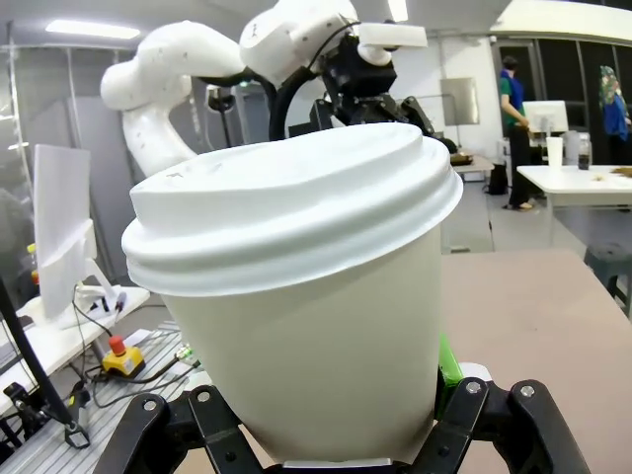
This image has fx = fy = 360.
(1) How far does the spot at <198, 210> lie from the point of view of this shot (millimeters)?
Solution: around 61 mm
(2) Range to the spot at <441, 51> (millimeters)?
Solution: around 5225 mm
(3) Can you tell if the spot at <199, 270> is more than 200 mm away from the camera? (Y/N)
Solution: N
